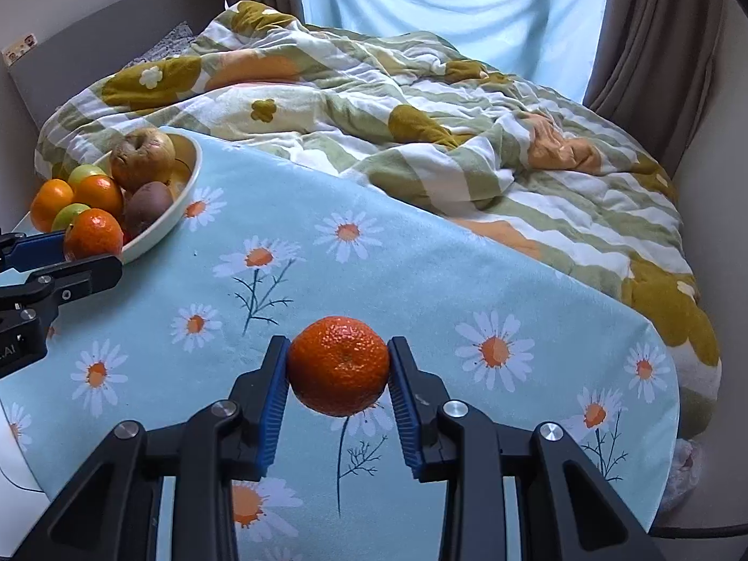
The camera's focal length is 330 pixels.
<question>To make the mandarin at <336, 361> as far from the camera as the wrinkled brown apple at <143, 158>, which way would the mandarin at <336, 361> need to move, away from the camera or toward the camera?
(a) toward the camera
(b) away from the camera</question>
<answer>(b)</answer>
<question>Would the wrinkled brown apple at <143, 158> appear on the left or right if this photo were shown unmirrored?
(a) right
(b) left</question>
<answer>(b)</answer>
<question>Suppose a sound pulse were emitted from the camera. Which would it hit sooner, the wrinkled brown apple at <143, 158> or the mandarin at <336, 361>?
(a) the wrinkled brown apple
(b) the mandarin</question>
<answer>(b)</answer>
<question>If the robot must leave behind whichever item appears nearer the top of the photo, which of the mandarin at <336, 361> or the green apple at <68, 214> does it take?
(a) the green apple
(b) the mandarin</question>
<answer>(b)</answer>
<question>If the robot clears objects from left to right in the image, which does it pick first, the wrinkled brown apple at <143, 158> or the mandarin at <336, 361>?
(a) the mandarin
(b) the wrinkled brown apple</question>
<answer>(b)</answer>
